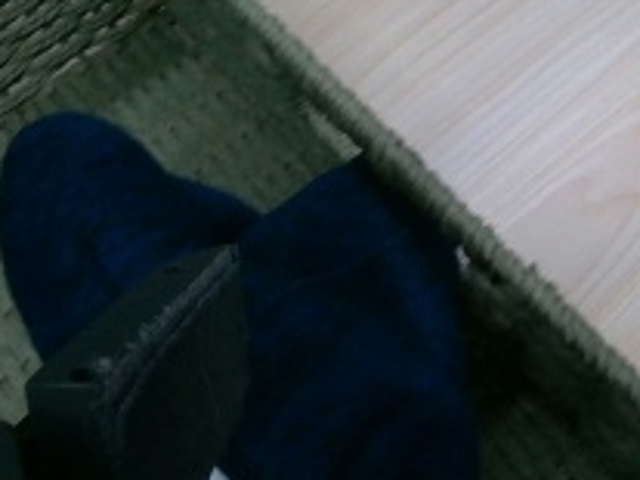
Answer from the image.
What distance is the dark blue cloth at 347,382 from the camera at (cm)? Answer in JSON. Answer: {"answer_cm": 14}
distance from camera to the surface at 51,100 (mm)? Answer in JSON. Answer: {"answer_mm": 345}
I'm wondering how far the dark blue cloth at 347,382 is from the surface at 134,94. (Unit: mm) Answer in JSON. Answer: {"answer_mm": 239}
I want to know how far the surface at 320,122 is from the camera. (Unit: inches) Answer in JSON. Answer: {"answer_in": 9}
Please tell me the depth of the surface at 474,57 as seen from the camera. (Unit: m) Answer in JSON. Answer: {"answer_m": 0.31}
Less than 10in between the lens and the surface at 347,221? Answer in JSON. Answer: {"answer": true}
